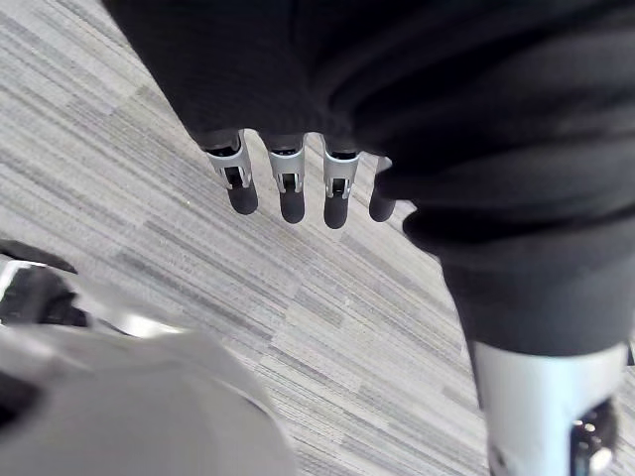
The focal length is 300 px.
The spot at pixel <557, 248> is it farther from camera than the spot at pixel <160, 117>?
Nope.

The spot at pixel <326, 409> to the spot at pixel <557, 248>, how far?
21.6 inches.

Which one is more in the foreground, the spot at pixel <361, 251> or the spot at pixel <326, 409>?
The spot at pixel <326, 409>.

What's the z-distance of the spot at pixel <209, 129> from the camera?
3.7 inches.

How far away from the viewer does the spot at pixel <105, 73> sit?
19.1 inches.

